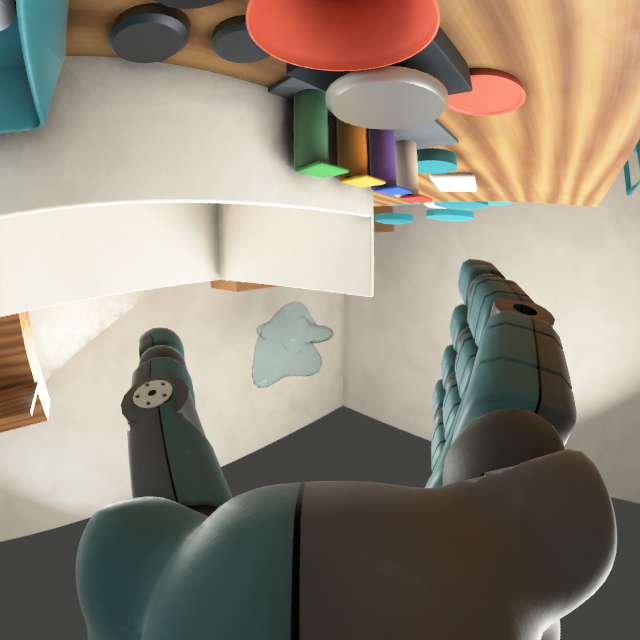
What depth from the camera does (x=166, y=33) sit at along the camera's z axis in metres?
0.111

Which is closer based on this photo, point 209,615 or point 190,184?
point 209,615

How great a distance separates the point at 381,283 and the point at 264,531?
8.804ft

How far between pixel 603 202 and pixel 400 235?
166.7 cm

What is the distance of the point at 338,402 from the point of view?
10.465 feet

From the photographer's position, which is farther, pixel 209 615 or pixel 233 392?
pixel 233 392

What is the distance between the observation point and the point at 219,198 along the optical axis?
22.8cm

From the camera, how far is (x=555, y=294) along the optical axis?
62.25 inches

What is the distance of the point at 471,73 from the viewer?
174mm

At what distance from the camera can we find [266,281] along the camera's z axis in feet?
1.871

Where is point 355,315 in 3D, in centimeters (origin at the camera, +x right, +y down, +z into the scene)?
(34.9, -4.4, 291.0)

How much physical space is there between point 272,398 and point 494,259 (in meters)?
2.113

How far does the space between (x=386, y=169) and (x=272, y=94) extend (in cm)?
16.8

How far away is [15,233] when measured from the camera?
13.56 inches

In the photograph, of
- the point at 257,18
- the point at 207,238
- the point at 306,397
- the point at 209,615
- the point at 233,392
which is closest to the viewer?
the point at 209,615

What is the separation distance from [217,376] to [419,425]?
6.077 ft

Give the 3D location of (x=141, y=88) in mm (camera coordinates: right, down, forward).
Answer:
(-140, -182, 153)

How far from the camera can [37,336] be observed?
1148mm

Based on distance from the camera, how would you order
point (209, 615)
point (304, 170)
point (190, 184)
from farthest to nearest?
point (304, 170) → point (190, 184) → point (209, 615)

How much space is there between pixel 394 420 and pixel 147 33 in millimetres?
3043

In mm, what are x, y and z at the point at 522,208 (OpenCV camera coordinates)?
(1406, -774, 1633)

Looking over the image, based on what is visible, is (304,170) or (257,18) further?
(304,170)

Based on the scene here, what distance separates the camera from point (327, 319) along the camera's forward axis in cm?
284.8
